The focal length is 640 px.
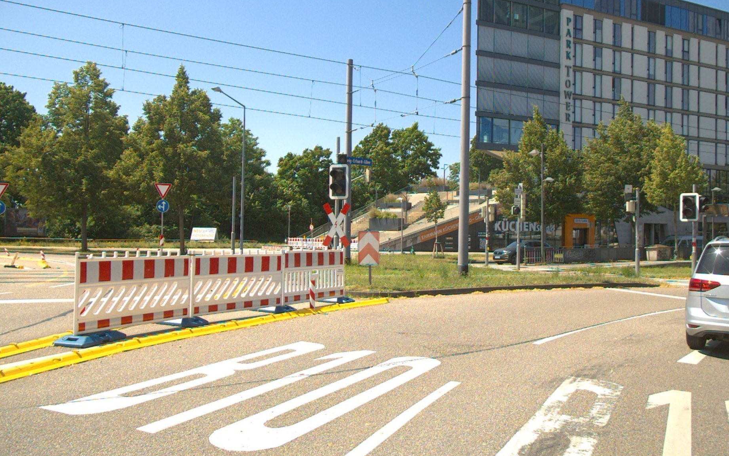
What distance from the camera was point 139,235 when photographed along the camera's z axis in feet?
227

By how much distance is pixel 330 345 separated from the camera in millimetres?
8452

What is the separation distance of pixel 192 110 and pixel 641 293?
3427 centimetres

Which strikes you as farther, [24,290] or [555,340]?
[24,290]

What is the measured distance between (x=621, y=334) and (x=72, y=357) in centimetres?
822

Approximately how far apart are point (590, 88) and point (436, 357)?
68.1 metres

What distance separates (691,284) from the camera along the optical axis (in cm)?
865

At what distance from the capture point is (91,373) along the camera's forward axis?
20.9 ft

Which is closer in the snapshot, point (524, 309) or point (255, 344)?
point (255, 344)

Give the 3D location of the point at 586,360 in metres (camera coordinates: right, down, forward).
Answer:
(2.82, 1.61, 8.14)

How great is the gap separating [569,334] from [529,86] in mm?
59866

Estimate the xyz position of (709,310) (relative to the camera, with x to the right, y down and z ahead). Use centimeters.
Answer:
(450, 102, 835)

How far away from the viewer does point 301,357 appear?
298 inches

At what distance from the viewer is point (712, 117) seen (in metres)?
77.8

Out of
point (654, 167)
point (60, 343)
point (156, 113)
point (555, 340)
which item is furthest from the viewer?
point (654, 167)

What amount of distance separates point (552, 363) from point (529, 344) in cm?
128

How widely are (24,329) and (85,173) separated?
40.2 metres

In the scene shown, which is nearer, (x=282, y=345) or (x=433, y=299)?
(x=282, y=345)

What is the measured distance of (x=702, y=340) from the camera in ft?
27.9

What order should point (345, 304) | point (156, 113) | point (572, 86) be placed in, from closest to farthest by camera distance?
point (345, 304), point (156, 113), point (572, 86)

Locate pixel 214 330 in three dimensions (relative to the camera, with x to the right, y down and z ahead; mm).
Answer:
(-2142, 1396, 9150)

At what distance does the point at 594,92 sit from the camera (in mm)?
70003

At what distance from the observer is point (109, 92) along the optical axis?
48.2 m
